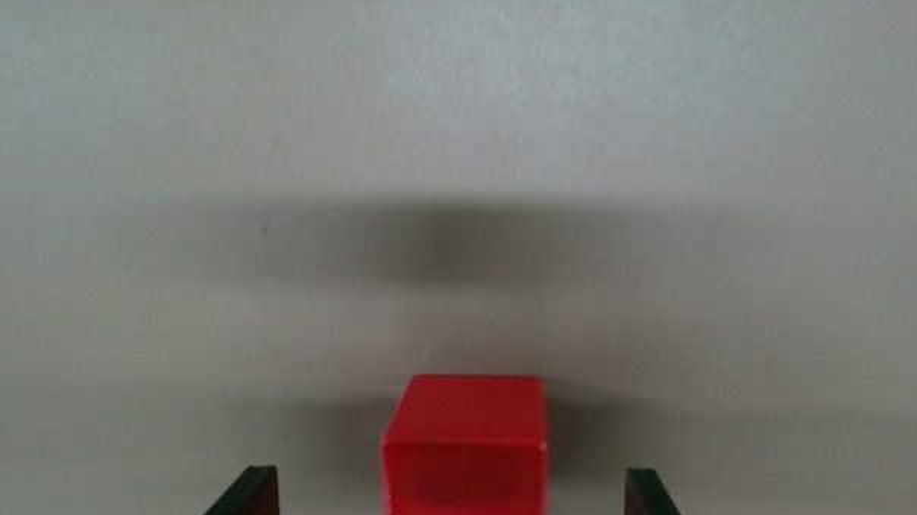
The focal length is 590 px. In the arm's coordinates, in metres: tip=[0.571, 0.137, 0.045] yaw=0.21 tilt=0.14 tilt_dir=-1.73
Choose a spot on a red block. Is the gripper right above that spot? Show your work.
Red block: pixel (463, 477)
Where the gripper would land: (456, 467)
Gap right in the image ~ 0.001 m
Gap up in the image ~ -0.003 m
Image right, in the arm's axes = (cos(yaw), sin(yaw)) = (cos(0.21), sin(0.21)) = (0.978, 0.208)
Image up, in the arm's axes = (-sin(yaw), cos(yaw)) = (-0.208, 0.978)
Move = gap right * image right + gap up * image up = 0.001 * (0.978, 0.208) + (-0.003) * (-0.208, 0.978) = (0.002, -0.003) m
New position = tip + move = (0.571, 0.137) + (0.002, -0.003) = (0.573, 0.134) m
Distance to move = sqrt(0.002**2 + (-0.003)**2) = 0.004 m
Lined up (within 0.02 m)? 0.004 < 0.02, so yes
